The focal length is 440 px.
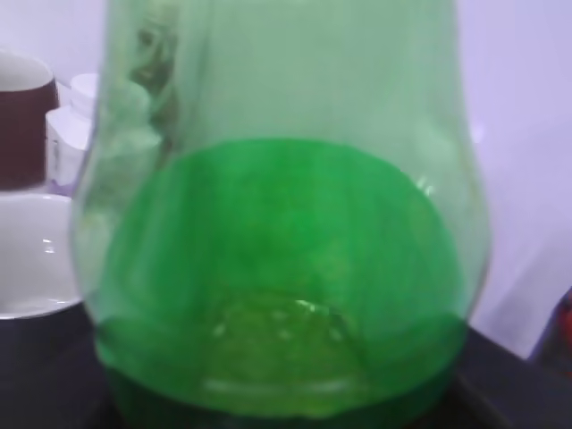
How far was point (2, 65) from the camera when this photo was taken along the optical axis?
0.321 meters
